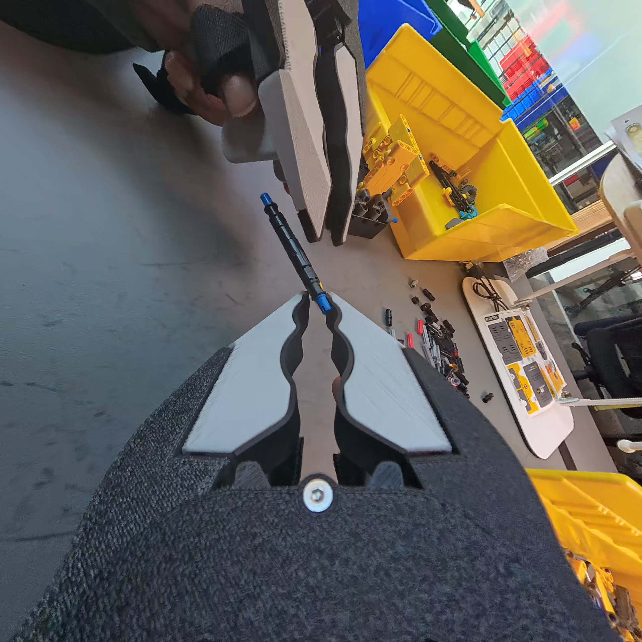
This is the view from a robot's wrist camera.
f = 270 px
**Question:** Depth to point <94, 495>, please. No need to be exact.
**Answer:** 0.10 m

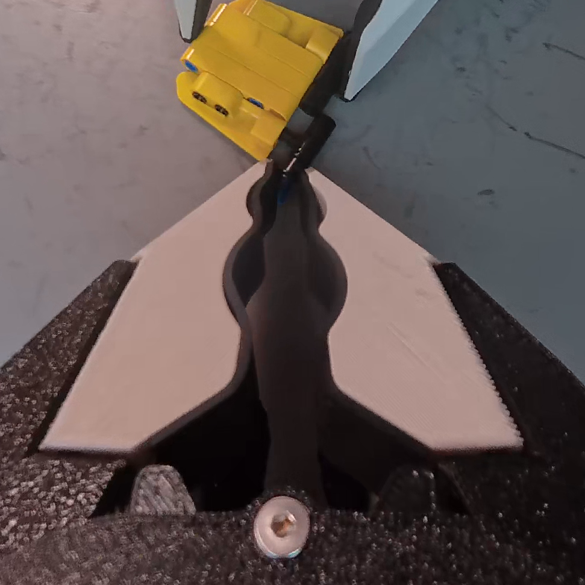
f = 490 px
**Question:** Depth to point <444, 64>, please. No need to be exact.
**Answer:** 0.16 m

